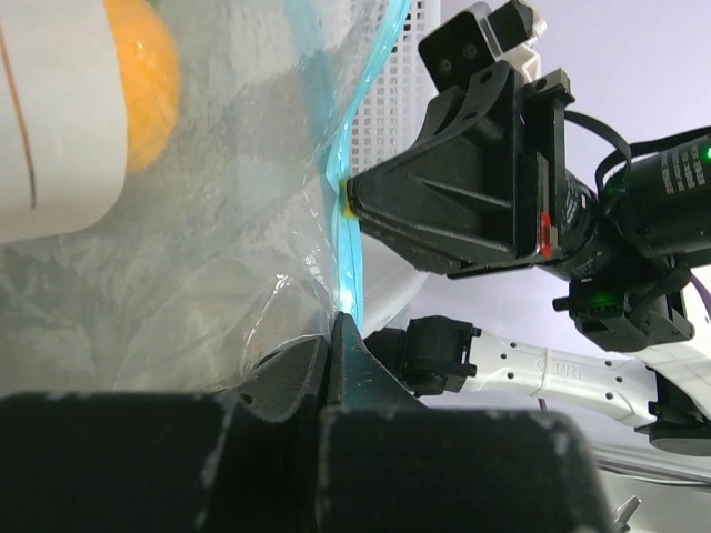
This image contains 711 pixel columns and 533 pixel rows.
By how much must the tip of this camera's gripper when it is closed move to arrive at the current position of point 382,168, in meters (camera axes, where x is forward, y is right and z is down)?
(0.015, 0.017, -0.056)

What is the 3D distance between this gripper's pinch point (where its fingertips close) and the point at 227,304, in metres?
0.114

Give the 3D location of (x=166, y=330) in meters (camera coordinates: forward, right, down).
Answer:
(0.237, -0.103, 0.033)

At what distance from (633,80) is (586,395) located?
48.1cm

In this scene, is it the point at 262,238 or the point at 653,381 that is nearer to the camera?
the point at 262,238

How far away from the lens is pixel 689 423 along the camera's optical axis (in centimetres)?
42.0

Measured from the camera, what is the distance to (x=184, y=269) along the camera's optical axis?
9.41 inches

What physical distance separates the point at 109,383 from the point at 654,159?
311 millimetres

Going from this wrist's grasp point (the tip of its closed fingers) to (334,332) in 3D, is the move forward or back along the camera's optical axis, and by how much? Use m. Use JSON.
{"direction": "back", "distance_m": 0.028}

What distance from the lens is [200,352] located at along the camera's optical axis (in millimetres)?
240

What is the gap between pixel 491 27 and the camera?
0.800ft

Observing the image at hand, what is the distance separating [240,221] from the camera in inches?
9.64

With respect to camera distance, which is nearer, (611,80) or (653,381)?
(653,381)

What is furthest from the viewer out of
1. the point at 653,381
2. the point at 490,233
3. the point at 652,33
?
the point at 652,33

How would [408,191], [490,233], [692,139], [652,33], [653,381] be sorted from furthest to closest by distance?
[652,33] > [653,381] > [692,139] > [490,233] > [408,191]

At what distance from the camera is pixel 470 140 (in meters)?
0.197

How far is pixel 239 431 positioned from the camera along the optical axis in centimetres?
4.0

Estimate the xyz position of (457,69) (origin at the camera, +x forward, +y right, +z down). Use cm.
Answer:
(25.6, 6.1, -11.9)

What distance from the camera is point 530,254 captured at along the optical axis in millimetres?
182

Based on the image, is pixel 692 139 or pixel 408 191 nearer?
pixel 408 191

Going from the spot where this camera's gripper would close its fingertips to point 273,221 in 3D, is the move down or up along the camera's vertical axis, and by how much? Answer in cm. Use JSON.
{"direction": "up", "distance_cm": 4.5}

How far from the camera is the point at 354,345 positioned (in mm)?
108

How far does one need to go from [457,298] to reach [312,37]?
61.7 centimetres

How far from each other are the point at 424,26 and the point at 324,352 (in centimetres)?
44.9

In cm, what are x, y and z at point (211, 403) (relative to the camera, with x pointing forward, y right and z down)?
(3.4, -1.1, 1.1)

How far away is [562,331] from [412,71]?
0.514 m

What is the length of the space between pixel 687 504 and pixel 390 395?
889 mm
